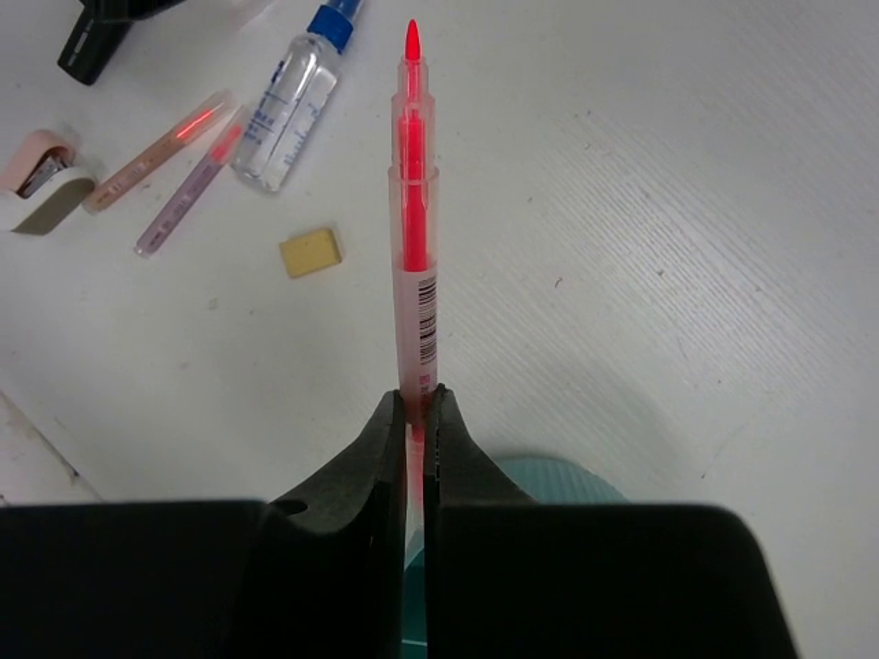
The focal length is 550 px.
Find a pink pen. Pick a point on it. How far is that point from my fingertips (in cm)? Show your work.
Where the fingertips would meet: at (423, 403), depth ≈ 14.9 cm
Pink pen: at (221, 151), depth ≈ 33.9 cm
Ahead = object depth − fingertip depth = 33.9 − 14.9 = 19.0 cm
Right of the fingertips ≈ -13.3 cm
Down from the fingertips ≈ -13.3 cm
Total distance = √(ahead² + right² + down²) = √(19.0² + (-13.3)² + (-13.3)²) = 26.7 cm
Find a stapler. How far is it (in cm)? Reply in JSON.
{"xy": [44, 186], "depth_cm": 33.2}
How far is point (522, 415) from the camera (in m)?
0.334
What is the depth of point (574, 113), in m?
0.315
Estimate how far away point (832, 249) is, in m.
0.304
